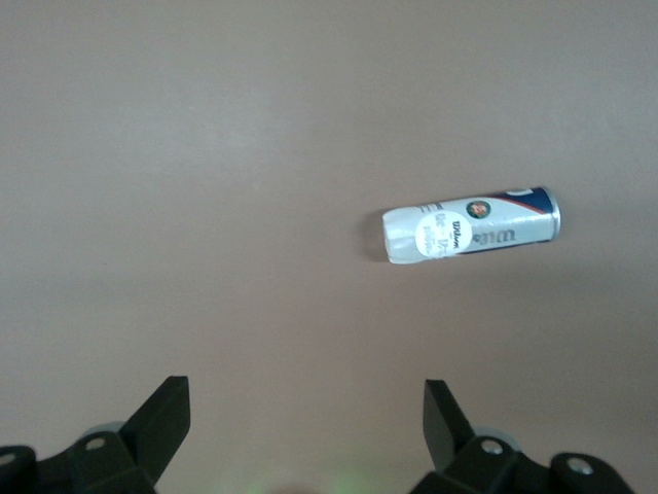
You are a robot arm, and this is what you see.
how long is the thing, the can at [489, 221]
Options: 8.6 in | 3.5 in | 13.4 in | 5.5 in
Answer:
8.6 in
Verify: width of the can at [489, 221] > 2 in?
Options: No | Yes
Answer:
Yes
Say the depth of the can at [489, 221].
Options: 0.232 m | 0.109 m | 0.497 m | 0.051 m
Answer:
0.497 m
